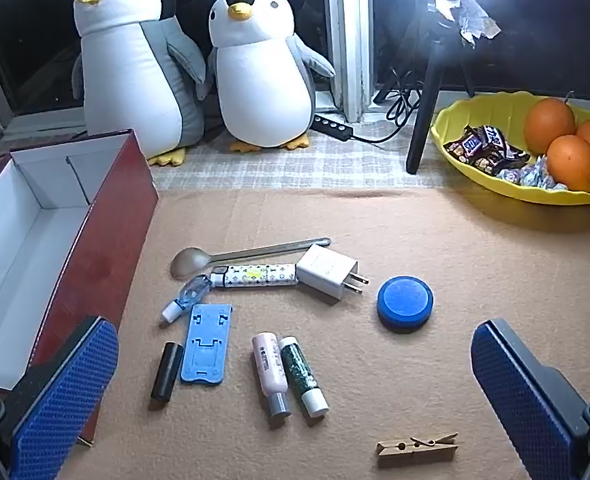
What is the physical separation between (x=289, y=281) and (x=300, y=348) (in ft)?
0.230

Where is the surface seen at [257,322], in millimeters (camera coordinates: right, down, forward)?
(-34, 75, 378)

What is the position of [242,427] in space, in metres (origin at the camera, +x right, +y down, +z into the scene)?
(-0.041, 0.149, 0.310)

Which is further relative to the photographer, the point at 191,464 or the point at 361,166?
the point at 361,166

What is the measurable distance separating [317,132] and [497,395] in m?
0.529

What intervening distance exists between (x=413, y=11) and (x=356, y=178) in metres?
0.239

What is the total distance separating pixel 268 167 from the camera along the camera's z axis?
0.537m

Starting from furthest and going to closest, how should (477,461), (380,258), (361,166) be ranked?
(361,166), (380,258), (477,461)

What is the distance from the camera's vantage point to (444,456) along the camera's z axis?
27.5 centimetres

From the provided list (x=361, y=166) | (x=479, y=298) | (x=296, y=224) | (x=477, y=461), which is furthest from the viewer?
(x=361, y=166)

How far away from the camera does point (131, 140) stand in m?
0.428

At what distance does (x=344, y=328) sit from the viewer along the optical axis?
365 millimetres

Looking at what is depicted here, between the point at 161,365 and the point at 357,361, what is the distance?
165 mm

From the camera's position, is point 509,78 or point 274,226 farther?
point 509,78

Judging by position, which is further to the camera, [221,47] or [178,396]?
[221,47]

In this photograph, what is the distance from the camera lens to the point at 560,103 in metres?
0.450

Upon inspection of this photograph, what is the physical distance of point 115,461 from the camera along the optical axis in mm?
290

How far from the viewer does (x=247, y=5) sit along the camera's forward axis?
16.97 inches

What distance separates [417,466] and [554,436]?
248mm

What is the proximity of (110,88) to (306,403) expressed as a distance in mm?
443

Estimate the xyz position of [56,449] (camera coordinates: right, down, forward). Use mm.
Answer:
(-53, 49, 75)

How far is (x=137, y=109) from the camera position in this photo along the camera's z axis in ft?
1.641

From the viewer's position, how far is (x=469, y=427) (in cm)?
28.7
